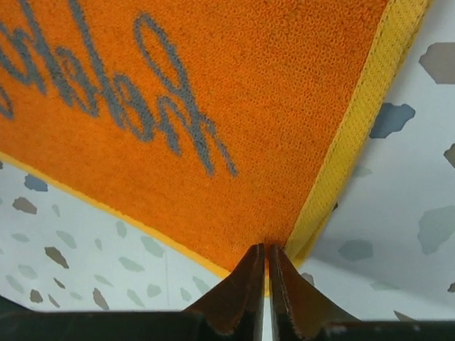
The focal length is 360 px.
Estimate the distance from the fingertips to the orange towel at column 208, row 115. Measure in cm. No need to be exact.
6
